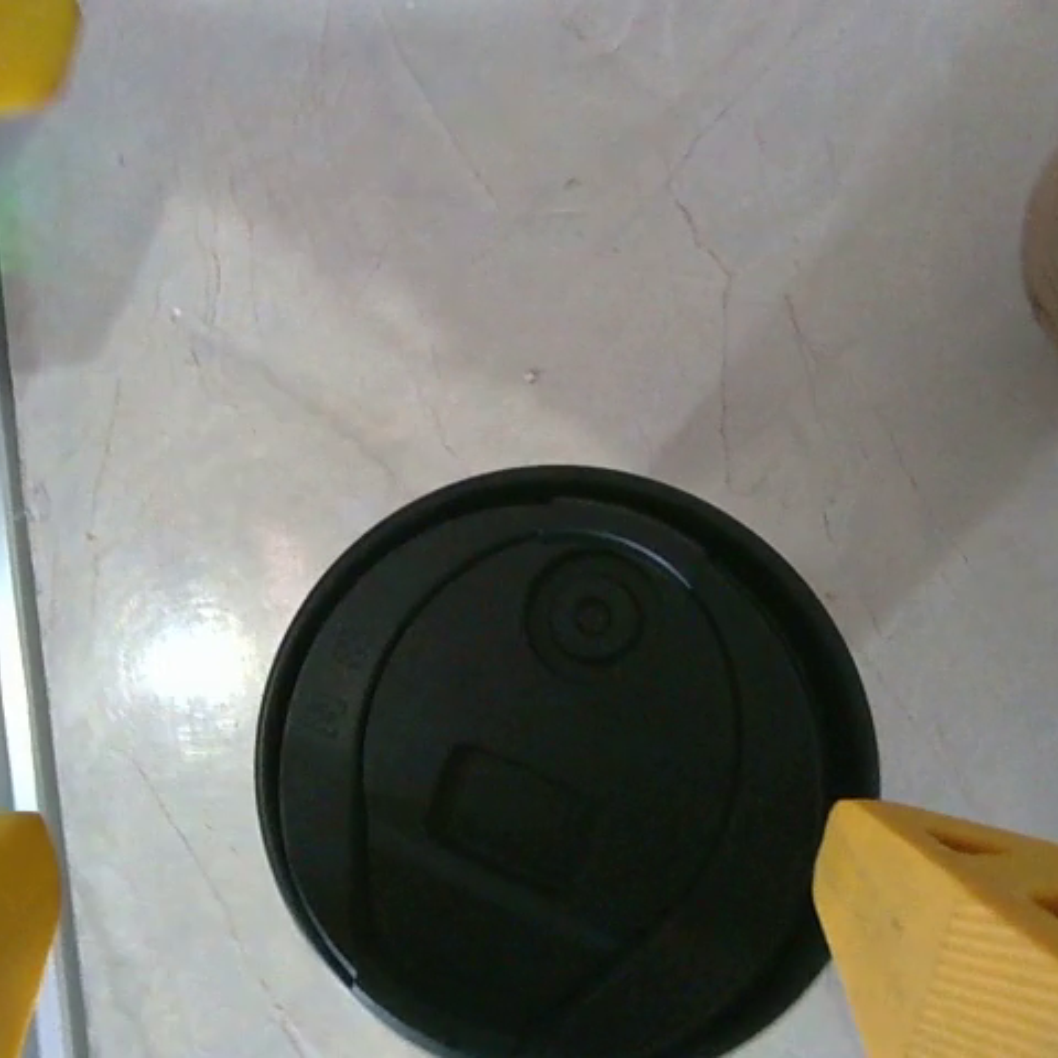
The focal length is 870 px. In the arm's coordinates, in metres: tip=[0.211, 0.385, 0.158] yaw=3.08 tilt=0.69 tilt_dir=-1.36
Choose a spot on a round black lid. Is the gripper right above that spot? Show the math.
Round black lid: pixel (567, 728)
Where the gripper would land: (478, 826)
Gap right in the image ≈ 0.012 m
Gap up in the image ≈ 0.013 m
Image right, in the arm's axes = (cos(yaw), sin(yaw)) = (cos(3.08), sin(3.08)) = (-0.998, 0.062)
Image up, in the arm's axes = (-sin(yaw), cos(yaw)) = (-0.062, -0.998)
Move = gap right × image right + gap up × image up = 0.012 × (-0.998, 0.062) + 0.013 × (-0.062, -0.998) = (-0.013, -0.012) m
Target = tip + move = (0.211, 0.385) + (-0.013, -0.012) = (0.198, 0.373) m
Distance to move = √((-0.013)² + (-0.012)²) = 0.018 m
Lined up (within 0.02 m)? 0.018 < 0.02, so yes
